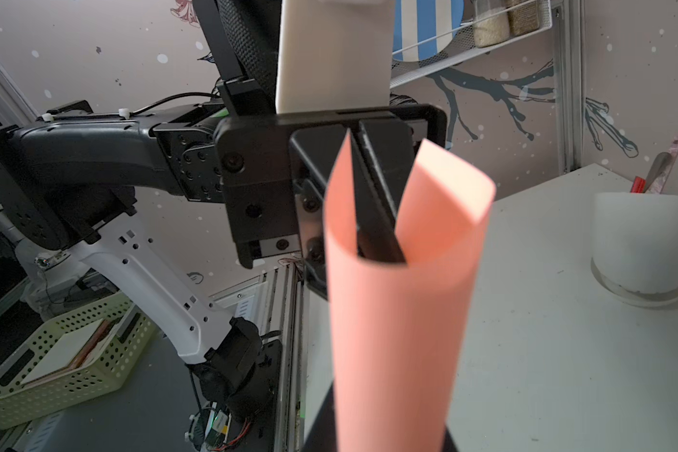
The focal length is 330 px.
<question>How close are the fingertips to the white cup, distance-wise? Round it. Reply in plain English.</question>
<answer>About 17 inches straight-line.</answer>
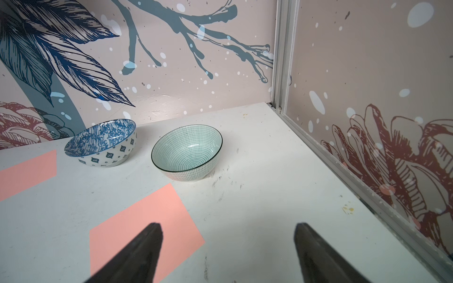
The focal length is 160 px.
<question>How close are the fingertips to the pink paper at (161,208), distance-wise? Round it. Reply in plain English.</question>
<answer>About 7 inches straight-line.</answer>
